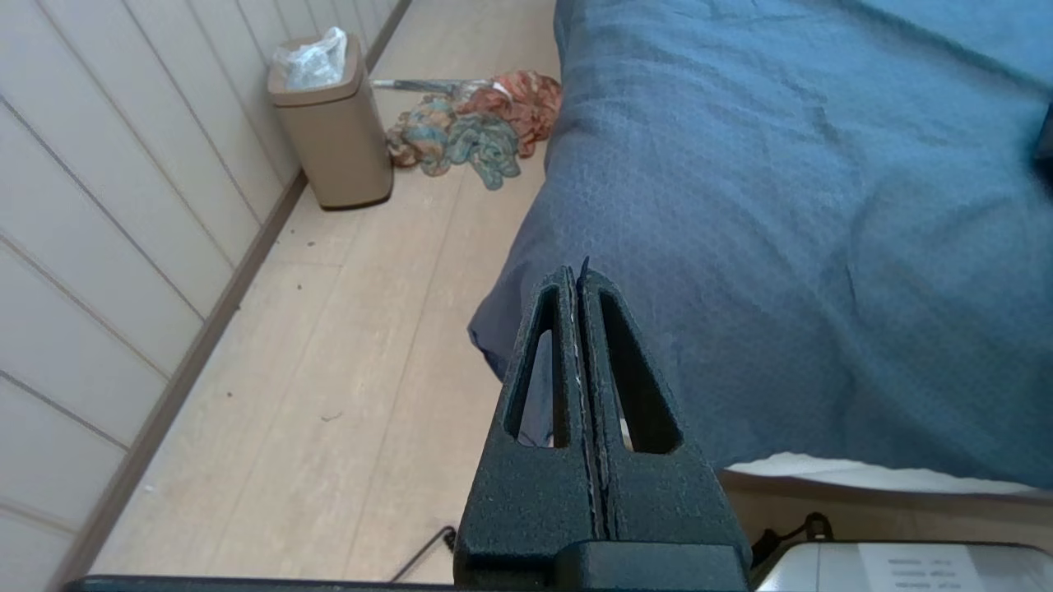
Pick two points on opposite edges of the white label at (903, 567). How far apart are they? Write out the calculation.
Physical size ≈ 10.9 cm
Opposite edges: (865, 567), (975, 567)
Size in the image = 975 − 865 = 110 px
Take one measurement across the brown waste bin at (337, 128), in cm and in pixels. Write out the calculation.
Physical size ≈ 18.7 cm
Opposite edges: (295, 146), (377, 113)
Size in the image = √((377 − 295)² + (146 − 113)²) = 88 px
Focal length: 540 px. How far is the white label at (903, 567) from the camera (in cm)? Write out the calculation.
Depth = focal length × physical size / size in the image = 540 × 10.9 / 110 = 53.5 cm
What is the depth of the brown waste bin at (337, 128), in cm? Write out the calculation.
Depth = focal length × physical size / size in the image = 540 × 18.7 / 88 = 114.8 cm
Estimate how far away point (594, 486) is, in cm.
7.9
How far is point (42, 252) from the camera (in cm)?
77.4
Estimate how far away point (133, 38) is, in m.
0.85
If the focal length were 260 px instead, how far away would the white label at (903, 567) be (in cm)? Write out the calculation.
Depth = focal length × physical size / size in the image = 260 × 10.9 / 110 = 25.8 cm
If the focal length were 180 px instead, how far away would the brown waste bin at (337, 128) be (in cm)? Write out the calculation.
Depth = focal length × physical size / size in the image = 180 × 18.7 / 88 = 38.2 cm
